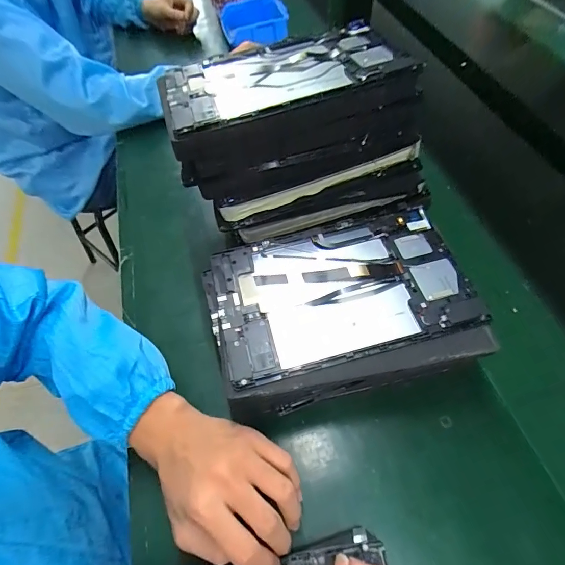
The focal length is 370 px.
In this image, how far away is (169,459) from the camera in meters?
0.322

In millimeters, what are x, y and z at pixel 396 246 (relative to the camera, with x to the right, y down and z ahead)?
(119, -37, 387)

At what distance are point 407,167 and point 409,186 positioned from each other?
27mm

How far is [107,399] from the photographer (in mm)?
330

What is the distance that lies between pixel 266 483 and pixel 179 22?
105.1cm

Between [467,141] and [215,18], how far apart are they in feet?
2.738

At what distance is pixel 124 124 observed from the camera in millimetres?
699

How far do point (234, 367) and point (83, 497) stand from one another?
219 millimetres

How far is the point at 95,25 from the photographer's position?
1.042 metres

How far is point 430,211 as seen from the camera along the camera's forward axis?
505mm

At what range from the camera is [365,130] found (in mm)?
384

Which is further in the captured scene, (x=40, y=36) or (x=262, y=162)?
(x=40, y=36)

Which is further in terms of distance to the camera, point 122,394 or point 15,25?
point 15,25

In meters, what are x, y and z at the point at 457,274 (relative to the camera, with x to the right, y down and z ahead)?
(0.173, -0.008, 0.367)

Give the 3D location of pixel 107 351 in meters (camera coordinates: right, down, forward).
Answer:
(-0.162, 0.064, 0.344)

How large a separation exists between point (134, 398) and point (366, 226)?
11.45 inches

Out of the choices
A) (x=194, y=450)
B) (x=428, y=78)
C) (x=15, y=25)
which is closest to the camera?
(x=194, y=450)

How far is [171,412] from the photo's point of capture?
0.350m

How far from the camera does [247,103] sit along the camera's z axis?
1.261 ft

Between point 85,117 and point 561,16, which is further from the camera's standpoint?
point 561,16

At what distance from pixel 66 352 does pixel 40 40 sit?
0.603 metres

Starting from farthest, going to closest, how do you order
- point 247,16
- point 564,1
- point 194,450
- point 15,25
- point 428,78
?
1. point 564,1
2. point 247,16
3. point 15,25
4. point 428,78
5. point 194,450

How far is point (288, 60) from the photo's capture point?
1.257ft
